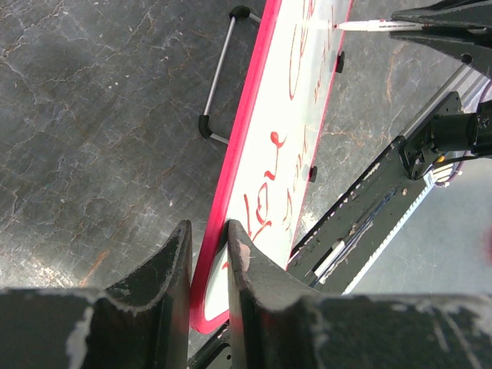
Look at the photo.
how far do the fingers have to go forward to get to the white marker near <370, 26>
Give it in inches.
Answer:
9 inches
Does the hand's line of travel pass the board near <259, 163> at a distance of 2 inches or less?
Answer:
yes
How far does the board near <259, 163> lie from the point of view of this shot, in inches?
Answer:
7 inches
Is the target, the white marker near <370, 26>, left or right of where the fingers are?
Answer:
right
